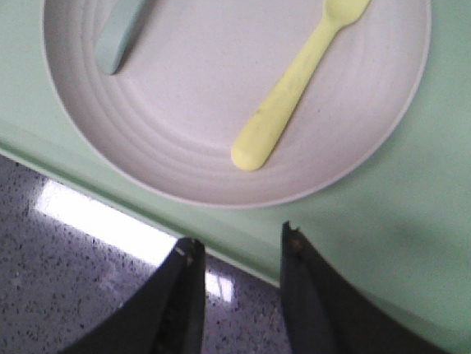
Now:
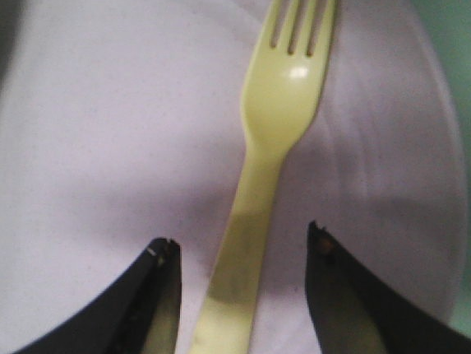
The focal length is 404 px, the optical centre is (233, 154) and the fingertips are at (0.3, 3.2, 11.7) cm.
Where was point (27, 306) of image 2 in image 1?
[161, 72]
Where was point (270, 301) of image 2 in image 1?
[302, 113]
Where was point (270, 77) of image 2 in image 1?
out of view
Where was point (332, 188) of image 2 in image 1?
[356, 60]
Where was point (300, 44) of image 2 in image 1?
out of view
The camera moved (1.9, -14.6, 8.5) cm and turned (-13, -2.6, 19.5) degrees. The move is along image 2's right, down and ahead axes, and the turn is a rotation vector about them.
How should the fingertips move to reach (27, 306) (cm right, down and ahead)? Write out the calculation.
In image 1: (161, 72)
Lens distortion: small
Corrected for the turn = (161, 72) rotated by (13, 2.6, -19.5) degrees = (135, 2)
Disparity in y = 2 - 306 = -304 px
Pixels from centre = 2 - 154 = -152 px
Depth = (focal length * move down - pixels from centre * move ahead) / disparity = (404 * (-14.6) - (-152) * 8.5) / (-304) = (-5898.4 - (-1292)) / (-304) = -4606.4 / (-304) = 15.2 cm
Right of the camera = (x - centre x) * depth / focal length = (27 - 233) * 15.2 / 404 = -7.8 cm
Down from the camera = (y - centre y) * depth / focal length = (306 - 154) * 15.2 / 404 = 5.7 cm
From the fingertips = (right, down, depth) - fingertips = (-7.8, 5.7, 15.2) - (0.3, 3.2, 11.7) = (-8.1, 2.5, 3.5) cm
Is that point where the fingertips would close? no
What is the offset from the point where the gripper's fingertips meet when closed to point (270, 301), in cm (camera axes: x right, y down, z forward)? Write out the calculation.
In image 1: (302, 113)
Lens distortion: small
Corrected for the turn = (302, 113) rotated by (13, 2.6, -19.5) degrees = (290, -8)
Disparity in y = -8 - 301 = -309 px
Pixels from centre = -8 - 154 = -162 px
Depth = (focal length * move down - pixels from centre * move ahead) / disparity = (404 * (-14.6) - (-162) * 8.5) / (-309) = (-5898.4 - (-1377)) / (-309) = -4521.4 / (-309) = 14.6 cm
Right of the camera = (x - centre x) * depth / focal length = (270 - 233) * 14.6 / 404 = 1.3 cm
Down from the camera = (y - centre y) * depth / focal length = (301 - 154) * 14.6 / 404 = 5.3 cm
From the fingertips = (right, down, depth) - fingertips = (1.3, 5.3, 14.6) - (0.3, 3.2, 11.7) = (1.0, 2.1, 2.9) cm
Is that point where the fingertips would close? no
